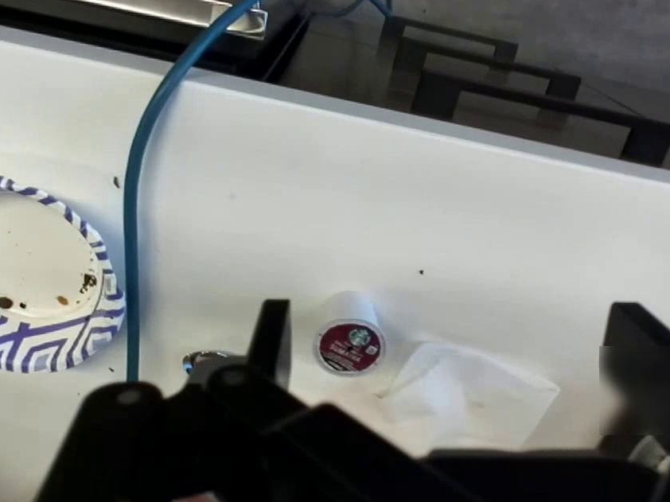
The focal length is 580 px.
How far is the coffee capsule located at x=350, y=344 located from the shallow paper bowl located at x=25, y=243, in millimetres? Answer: 238
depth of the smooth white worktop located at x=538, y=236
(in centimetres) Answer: 39.5
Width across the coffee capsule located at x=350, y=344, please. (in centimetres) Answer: 4.6
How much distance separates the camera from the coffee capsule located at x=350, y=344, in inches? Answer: 15.2
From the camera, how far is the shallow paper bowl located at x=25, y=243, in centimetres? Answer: 40.9
